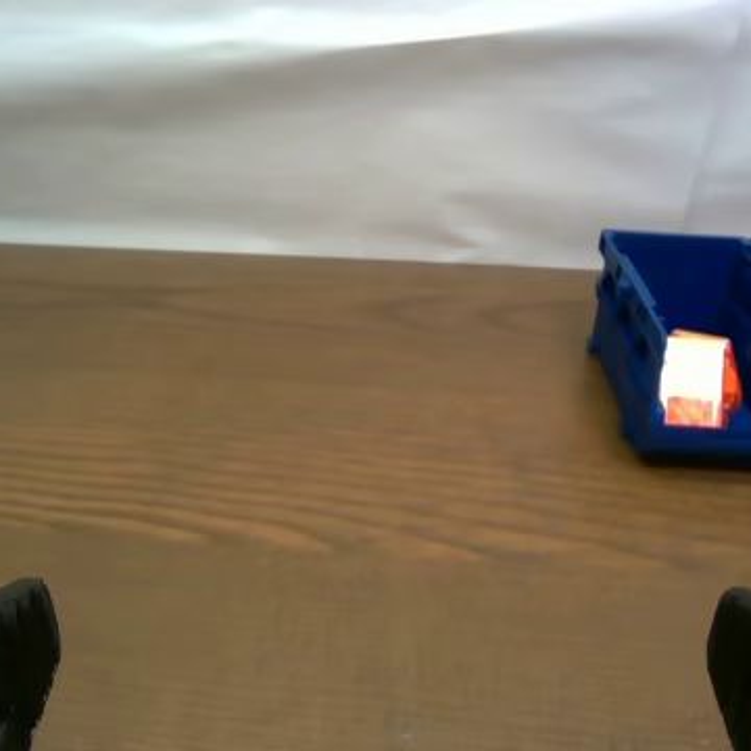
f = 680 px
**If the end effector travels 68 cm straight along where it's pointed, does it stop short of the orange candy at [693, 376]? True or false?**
false

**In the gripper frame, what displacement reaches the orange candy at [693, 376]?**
0.162 m right / 0.092 m down / 0.275 m forward

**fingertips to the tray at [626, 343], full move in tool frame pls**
0.132 m right / 0.085 m down / 0.303 m forward

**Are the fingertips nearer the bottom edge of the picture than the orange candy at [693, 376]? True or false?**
true

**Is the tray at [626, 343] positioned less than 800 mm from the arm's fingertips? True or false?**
true

